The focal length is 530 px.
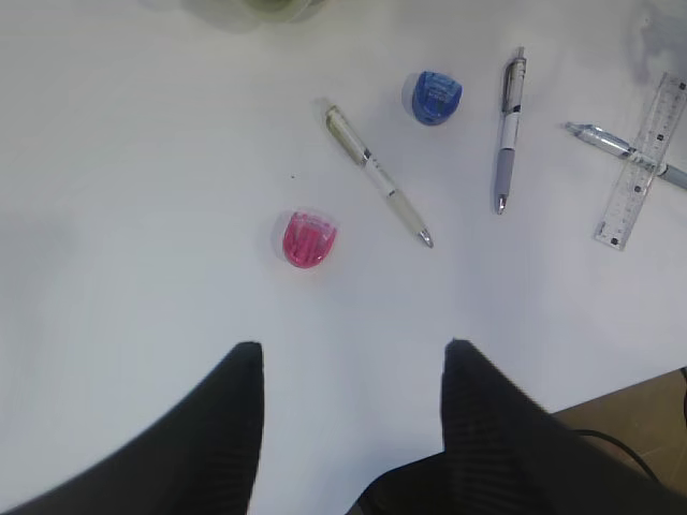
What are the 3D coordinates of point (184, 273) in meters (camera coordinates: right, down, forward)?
(-0.120, 0.025, 0.397)

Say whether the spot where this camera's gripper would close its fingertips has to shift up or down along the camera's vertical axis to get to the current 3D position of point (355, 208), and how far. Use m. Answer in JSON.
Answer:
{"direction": "up", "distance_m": 0.057}

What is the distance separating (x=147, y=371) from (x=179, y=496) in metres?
0.348

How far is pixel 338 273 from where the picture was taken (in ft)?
1.361

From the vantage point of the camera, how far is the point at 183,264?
39.8cm

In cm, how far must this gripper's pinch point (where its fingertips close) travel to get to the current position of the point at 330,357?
29.1

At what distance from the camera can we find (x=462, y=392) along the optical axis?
0.339 feet

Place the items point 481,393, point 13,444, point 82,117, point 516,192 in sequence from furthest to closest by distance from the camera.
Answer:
point 516,192, point 82,117, point 13,444, point 481,393

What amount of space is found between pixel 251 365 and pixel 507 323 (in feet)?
1.187

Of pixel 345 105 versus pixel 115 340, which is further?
pixel 345 105

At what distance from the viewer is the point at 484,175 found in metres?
0.445

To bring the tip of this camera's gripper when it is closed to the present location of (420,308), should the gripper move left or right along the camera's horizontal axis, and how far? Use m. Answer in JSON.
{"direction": "right", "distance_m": 0.058}

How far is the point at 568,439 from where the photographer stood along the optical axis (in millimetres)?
80

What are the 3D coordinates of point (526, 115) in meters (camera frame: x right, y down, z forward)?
(0.158, -0.108, 0.459)

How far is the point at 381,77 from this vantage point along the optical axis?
1.456 feet

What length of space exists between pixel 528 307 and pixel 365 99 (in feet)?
0.715

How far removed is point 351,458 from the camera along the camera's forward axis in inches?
15.63

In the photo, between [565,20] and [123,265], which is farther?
[565,20]

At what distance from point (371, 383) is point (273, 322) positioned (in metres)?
0.089

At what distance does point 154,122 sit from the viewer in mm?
410

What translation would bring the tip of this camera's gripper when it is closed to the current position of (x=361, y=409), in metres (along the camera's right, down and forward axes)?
(0.011, 0.097, 0.283)

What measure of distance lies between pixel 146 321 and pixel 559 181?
0.353m

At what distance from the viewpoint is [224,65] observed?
0.425 metres

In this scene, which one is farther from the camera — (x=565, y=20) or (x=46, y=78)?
(x=565, y=20)

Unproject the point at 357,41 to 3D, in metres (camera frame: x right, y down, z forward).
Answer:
(0.012, -0.167, 0.445)

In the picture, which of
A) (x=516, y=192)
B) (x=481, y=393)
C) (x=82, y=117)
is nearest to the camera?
(x=481, y=393)

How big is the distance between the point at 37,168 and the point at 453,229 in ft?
1.055
